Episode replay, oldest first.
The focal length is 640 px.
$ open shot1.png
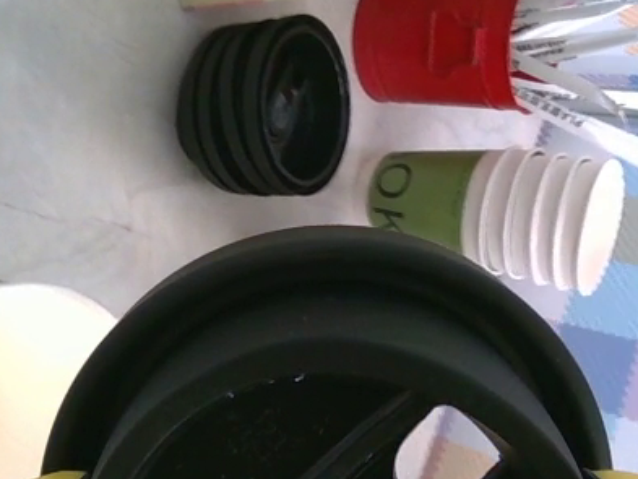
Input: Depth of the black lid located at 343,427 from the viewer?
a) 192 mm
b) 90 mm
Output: b
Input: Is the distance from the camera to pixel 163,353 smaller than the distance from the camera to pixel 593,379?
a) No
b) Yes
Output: b
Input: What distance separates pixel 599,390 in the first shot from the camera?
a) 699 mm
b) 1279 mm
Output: a
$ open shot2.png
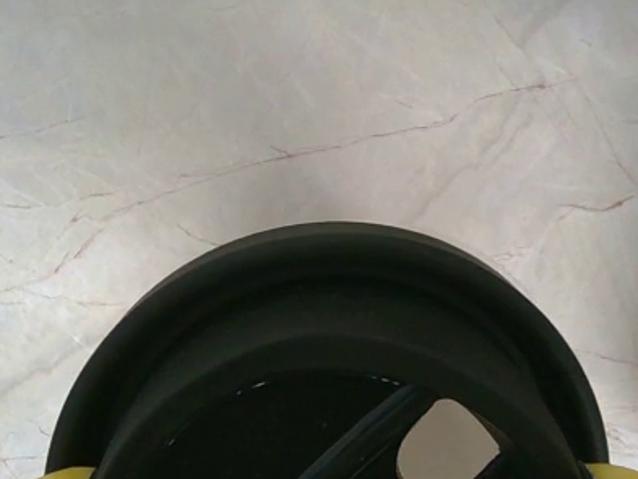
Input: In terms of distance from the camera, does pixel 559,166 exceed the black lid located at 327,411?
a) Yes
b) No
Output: a
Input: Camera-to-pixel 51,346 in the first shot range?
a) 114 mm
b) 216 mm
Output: b
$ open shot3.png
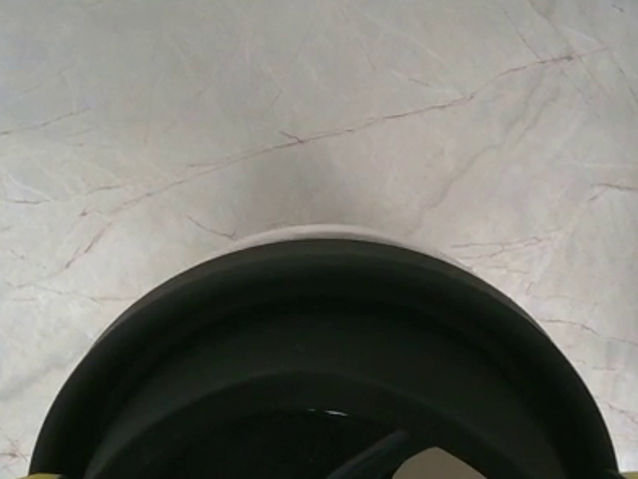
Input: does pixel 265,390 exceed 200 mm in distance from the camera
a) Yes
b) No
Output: b
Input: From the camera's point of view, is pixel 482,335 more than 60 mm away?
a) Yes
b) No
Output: a
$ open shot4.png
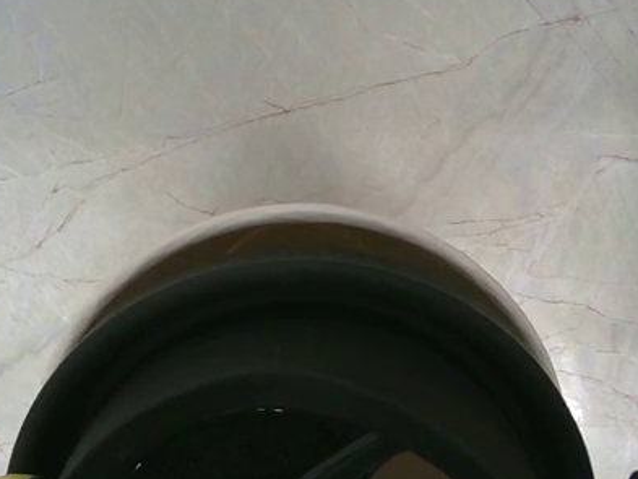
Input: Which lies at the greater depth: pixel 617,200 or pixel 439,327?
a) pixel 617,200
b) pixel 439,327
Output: a
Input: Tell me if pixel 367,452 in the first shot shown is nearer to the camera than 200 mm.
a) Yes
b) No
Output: a
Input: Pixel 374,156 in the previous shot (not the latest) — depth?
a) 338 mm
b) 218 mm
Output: b
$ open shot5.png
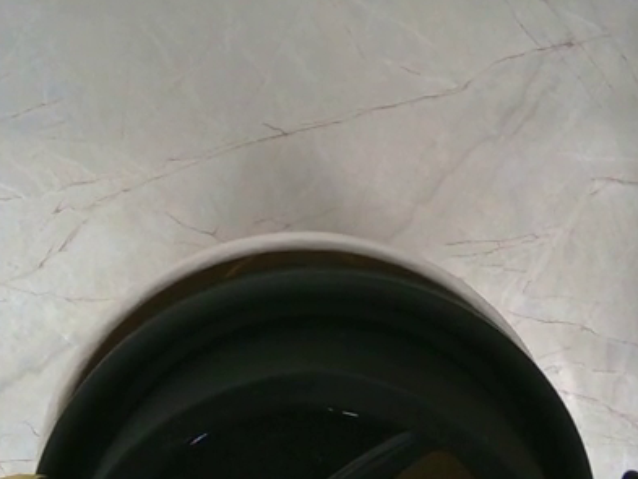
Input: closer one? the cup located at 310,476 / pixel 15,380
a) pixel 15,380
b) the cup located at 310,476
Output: b
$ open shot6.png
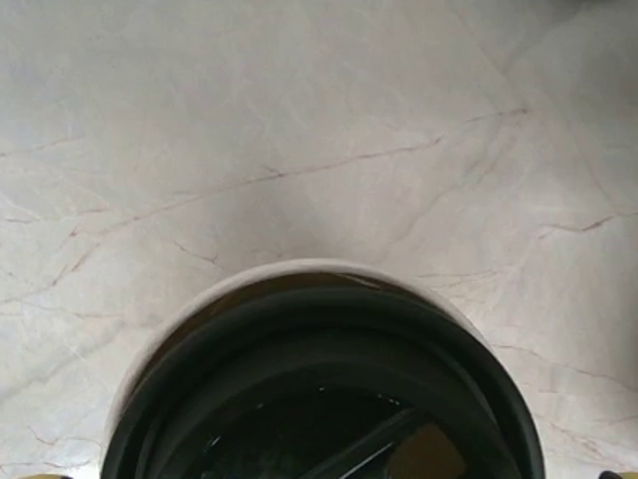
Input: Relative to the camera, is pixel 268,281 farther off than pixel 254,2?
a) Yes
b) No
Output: b
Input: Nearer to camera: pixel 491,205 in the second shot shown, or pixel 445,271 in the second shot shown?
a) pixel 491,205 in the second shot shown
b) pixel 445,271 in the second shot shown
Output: b
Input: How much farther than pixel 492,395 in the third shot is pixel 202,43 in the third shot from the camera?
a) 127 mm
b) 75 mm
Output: a
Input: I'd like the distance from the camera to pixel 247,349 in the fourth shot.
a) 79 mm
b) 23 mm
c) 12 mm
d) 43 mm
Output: a
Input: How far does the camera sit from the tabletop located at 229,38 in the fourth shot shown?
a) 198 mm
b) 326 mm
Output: a
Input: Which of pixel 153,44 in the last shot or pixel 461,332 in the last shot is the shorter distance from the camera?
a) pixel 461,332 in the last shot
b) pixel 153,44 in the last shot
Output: a
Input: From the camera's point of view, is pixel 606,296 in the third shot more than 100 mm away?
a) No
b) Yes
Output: b
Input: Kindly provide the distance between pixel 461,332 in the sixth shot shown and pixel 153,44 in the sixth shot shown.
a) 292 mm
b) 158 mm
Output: b
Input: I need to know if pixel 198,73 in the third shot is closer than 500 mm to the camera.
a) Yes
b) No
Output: a
